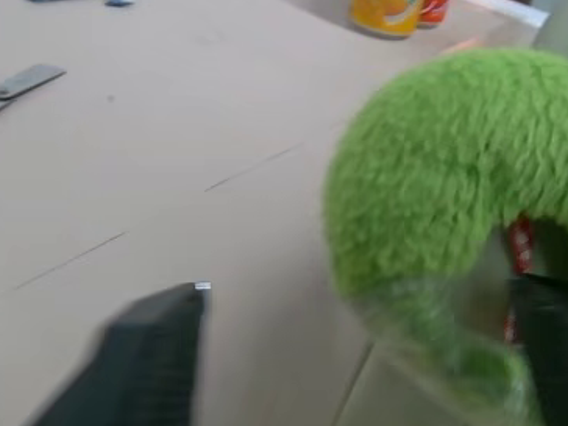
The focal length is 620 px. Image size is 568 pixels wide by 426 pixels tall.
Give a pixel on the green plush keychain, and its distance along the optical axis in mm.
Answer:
[515,225], 104 mm

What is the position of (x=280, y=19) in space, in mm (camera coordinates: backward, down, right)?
(-537, -164, -2)

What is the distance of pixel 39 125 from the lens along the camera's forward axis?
325 mm

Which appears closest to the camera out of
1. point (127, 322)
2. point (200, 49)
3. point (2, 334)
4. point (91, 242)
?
point (127, 322)

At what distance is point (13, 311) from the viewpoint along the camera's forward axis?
21.9cm

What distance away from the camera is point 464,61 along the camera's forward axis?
0.327 feet

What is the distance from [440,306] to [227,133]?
0.266m

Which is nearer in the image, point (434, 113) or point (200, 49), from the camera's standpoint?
point (434, 113)

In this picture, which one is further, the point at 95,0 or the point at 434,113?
the point at 95,0

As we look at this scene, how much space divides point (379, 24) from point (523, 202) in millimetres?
469

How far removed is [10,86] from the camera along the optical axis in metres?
0.349

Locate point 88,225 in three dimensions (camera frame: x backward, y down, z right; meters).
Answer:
(-0.266, 0.006, -0.083)

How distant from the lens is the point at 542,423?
87 millimetres

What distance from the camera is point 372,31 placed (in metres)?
0.541

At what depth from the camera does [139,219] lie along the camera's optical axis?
275 mm

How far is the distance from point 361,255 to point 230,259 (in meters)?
0.167

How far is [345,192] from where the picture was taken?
103 mm

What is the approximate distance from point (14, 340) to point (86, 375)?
15.2 cm
